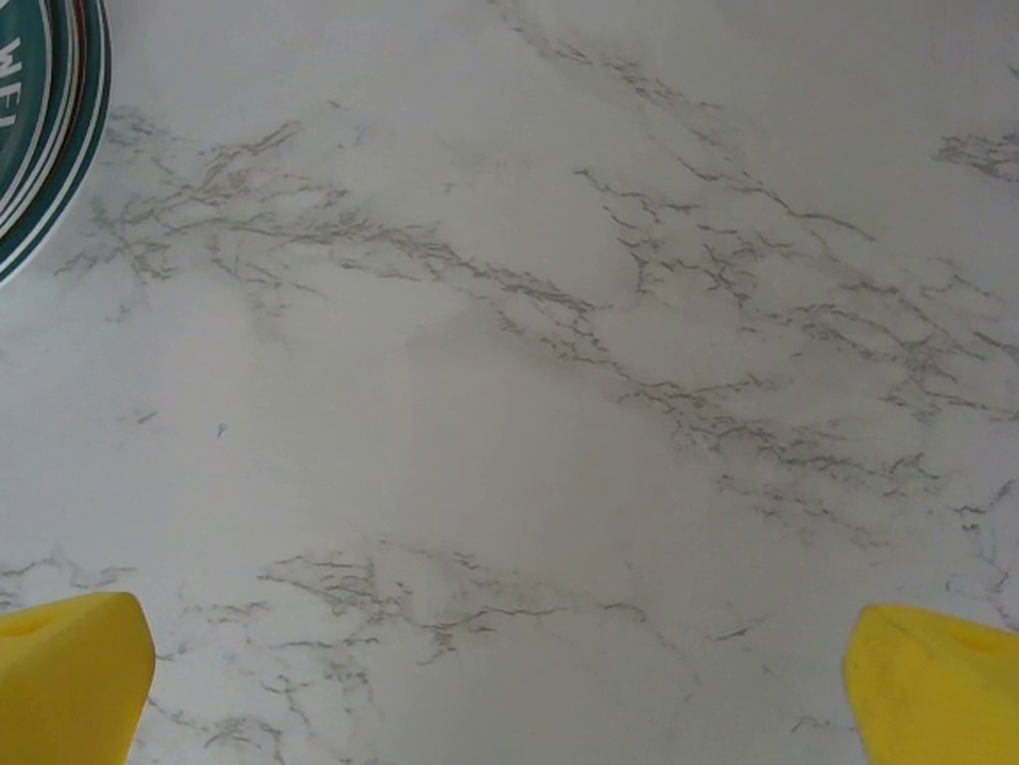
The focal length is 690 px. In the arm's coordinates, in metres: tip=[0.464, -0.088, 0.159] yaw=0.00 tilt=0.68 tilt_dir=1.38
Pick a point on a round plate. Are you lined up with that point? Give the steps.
Round plate: at (32, 228)
Where the gripper would land, going straight down: (436, 570)
Offset right in the picture ≈ -0.125 m
Offset up in the picture ≈ 0.102 m
Picture right, in the arm's axes = (cos(yaw), sin(yaw)) = (cos(0.00), sin(0.00)) = (1.000, 0.000)
Picture up, in the arm's axes = (-sin(yaw), cos(yaw)) = (0.000, 1.000)
Move = offset right * picture right + offset up * picture up = -0.125 * (1.000, 0.000) + 0.102 * (0.000, 1.000) = (-0.125, 0.102) m
New position = tip + move = (0.464, -0.088) + (-0.125, 0.102) = (0.339, 0.014) m
Length of the move = sqrt((-0.125)^2 + 0.102^2) = 0.161 m
Lined up (within 0.02 m)? 0.161 >= 0.02, so no
